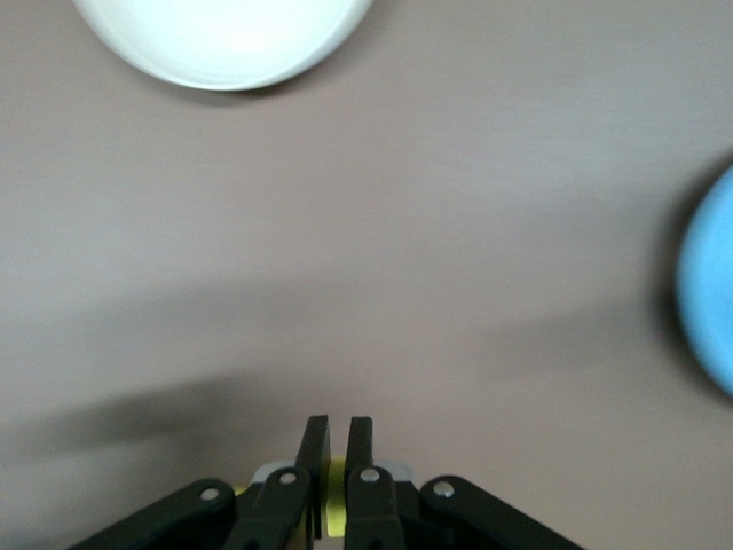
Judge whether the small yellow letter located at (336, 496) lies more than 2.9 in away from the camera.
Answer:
Yep.
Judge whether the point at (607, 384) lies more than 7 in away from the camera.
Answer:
Yep.
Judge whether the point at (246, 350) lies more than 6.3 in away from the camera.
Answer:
Yep.
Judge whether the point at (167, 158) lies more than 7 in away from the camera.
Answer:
Yep.
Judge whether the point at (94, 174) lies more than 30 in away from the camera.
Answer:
Nope.
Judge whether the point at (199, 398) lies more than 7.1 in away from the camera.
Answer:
Yep.
